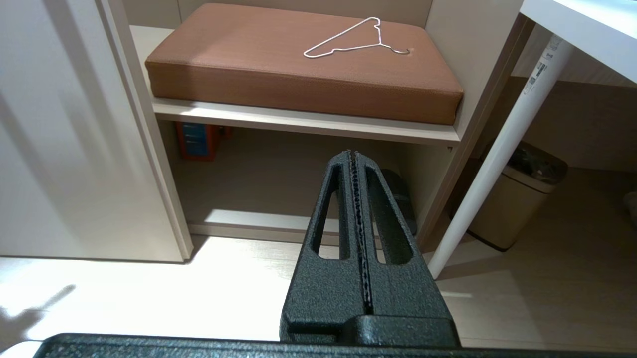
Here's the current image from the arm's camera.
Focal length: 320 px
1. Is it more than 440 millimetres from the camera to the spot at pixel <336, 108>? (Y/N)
Y
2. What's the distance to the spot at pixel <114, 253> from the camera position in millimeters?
839
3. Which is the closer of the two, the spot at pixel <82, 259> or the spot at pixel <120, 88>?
spot at pixel <120, 88>
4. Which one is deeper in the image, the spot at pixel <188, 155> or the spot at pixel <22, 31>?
spot at pixel <188, 155>
